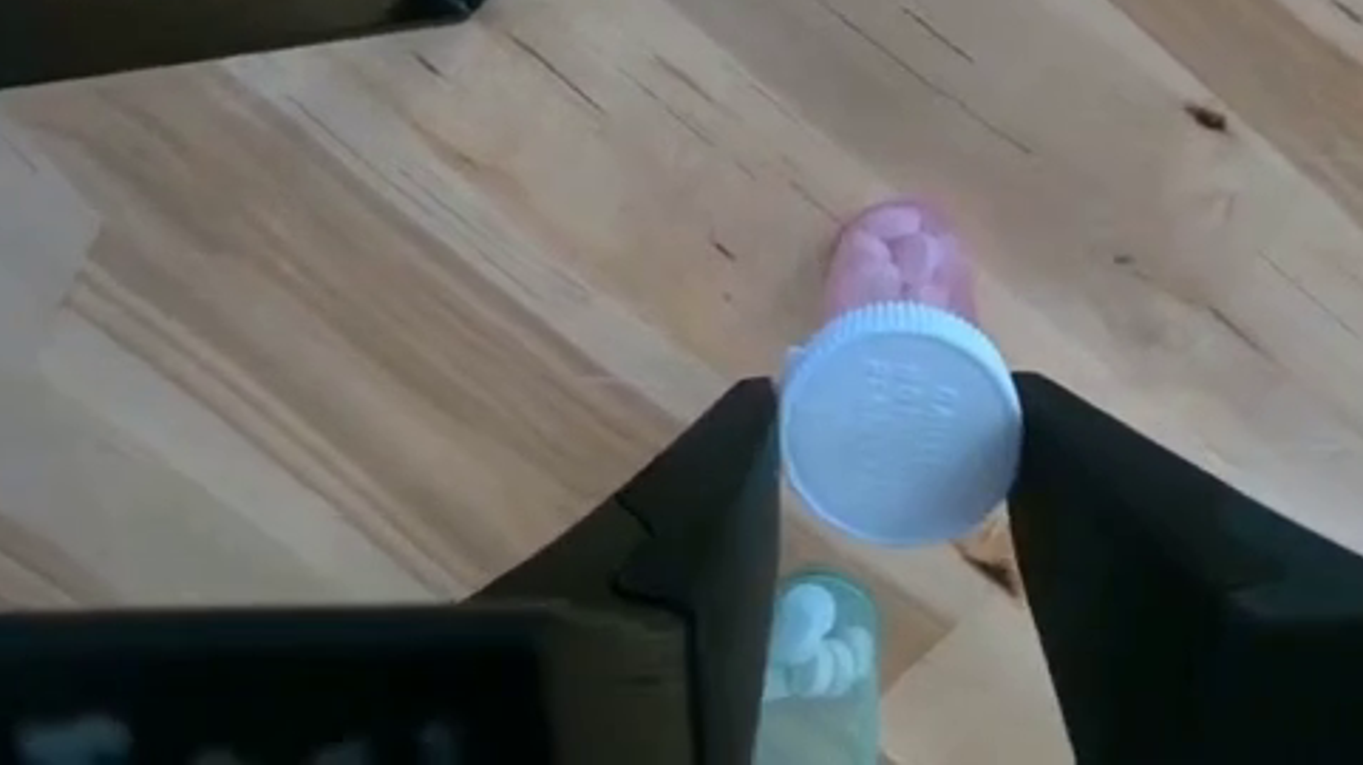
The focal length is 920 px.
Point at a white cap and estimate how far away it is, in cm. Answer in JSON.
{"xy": [899, 412], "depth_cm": 9.6}
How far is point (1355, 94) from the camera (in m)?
0.14
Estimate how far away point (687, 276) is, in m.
0.17
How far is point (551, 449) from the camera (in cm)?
18.0
